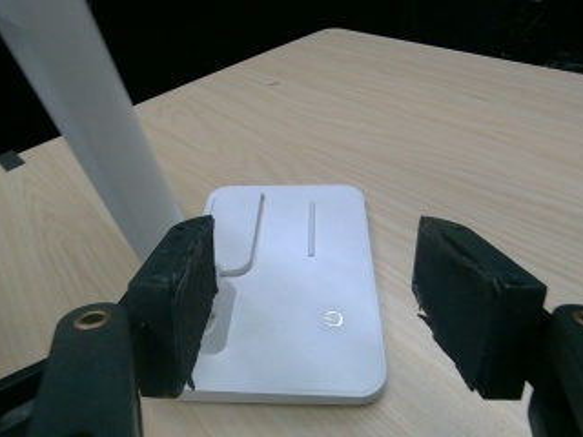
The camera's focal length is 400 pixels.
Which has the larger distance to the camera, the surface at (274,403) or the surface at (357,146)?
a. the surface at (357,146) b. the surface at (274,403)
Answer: a.
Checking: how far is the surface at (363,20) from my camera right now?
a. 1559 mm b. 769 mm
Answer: a.
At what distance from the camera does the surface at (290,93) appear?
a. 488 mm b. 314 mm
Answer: a.
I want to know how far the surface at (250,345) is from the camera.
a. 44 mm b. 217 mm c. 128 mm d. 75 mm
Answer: b.
